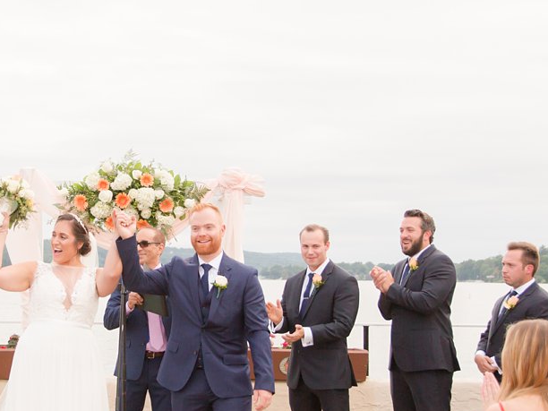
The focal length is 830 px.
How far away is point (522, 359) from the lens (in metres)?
3.60

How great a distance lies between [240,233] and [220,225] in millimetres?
1691

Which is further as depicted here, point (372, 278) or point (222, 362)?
point (372, 278)

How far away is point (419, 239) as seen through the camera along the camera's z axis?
6.34 meters

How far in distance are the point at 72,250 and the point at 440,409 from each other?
2.83 meters

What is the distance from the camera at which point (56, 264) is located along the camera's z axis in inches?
201

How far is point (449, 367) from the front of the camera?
6.15 metres

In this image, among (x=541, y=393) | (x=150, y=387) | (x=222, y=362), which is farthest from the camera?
(x=150, y=387)

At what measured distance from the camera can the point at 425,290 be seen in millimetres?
6117

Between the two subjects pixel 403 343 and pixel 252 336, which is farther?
pixel 403 343

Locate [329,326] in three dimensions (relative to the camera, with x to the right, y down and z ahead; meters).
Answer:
(0.37, 0.85, 5.94)

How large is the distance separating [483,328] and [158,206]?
3.27 m

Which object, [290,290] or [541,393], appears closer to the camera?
[541,393]

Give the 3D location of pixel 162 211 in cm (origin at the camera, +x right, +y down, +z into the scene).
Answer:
(-69, 4, 508)

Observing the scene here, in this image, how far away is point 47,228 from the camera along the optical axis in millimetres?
6503

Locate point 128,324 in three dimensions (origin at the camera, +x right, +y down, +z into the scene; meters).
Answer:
(-1.04, 0.86, 5.87)

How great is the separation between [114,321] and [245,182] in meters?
1.62

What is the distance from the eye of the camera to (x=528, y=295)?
20.3 feet

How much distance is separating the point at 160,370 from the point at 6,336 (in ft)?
10.5

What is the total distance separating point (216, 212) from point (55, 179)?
1892 millimetres

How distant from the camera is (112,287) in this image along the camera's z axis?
5004 mm

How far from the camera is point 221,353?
492 centimetres

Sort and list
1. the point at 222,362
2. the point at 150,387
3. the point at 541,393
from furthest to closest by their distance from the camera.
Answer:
the point at 150,387 → the point at 222,362 → the point at 541,393
